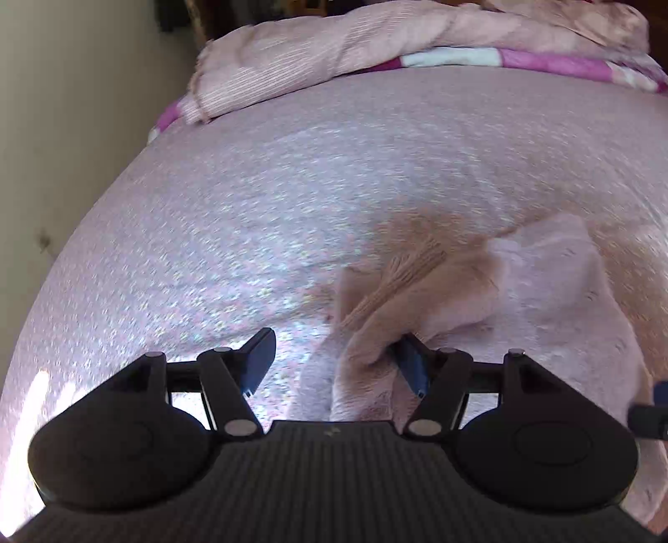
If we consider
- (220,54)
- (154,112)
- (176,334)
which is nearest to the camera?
(176,334)

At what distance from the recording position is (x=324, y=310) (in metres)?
0.24

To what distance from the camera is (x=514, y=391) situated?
2.67 inches

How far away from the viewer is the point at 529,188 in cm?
29.5

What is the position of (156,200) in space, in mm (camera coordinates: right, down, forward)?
(-294, -103, 448)

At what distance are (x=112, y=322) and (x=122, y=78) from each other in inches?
78.32

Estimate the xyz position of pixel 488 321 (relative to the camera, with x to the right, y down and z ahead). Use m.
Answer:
(0.107, 0.041, 0.198)

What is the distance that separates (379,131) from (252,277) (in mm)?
292

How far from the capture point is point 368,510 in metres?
0.04

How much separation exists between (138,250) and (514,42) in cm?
99.3

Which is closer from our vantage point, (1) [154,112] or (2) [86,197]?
(2) [86,197]

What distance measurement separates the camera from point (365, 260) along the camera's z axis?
273mm

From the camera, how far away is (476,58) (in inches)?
25.25

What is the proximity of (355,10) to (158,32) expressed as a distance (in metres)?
2.05

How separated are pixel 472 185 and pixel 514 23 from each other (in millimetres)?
721

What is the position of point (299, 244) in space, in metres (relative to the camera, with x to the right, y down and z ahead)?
(-0.035, -0.017, 0.304)

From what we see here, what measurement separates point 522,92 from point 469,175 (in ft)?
1.23

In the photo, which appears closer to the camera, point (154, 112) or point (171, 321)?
point (171, 321)

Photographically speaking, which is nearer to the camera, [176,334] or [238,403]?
[238,403]

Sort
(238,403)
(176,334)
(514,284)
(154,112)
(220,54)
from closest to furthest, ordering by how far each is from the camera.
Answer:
(238,403) < (514,284) < (176,334) < (220,54) < (154,112)

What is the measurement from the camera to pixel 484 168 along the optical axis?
33.2 centimetres

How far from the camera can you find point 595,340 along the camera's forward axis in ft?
0.55

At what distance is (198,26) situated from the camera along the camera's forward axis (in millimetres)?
1648
